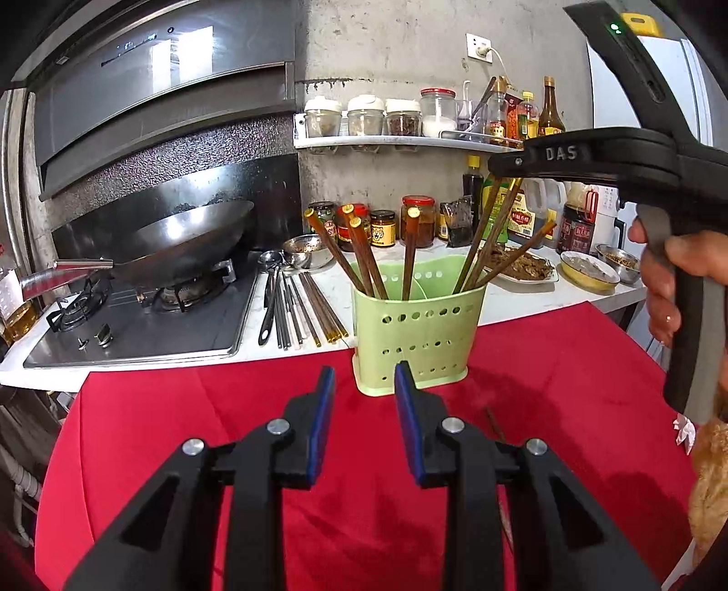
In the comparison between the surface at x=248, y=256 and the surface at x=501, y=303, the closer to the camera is the surface at x=501, y=303.
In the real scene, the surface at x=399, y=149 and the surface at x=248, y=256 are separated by 0.49m, point to point.
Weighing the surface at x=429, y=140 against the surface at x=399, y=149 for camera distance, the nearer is the surface at x=429, y=140.
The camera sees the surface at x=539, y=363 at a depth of 0.34m.
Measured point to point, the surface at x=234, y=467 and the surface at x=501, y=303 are 0.52m apart.
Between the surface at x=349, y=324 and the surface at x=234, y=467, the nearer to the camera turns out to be the surface at x=234, y=467.
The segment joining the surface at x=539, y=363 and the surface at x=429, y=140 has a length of 0.50m.
